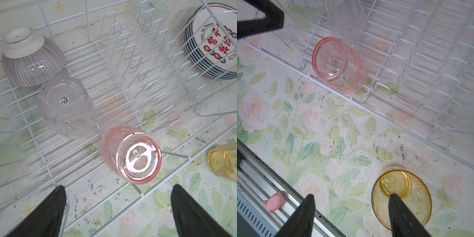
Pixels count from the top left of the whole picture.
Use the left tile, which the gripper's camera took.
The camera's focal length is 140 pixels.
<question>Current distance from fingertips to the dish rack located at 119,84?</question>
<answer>10.2 inches.</answer>
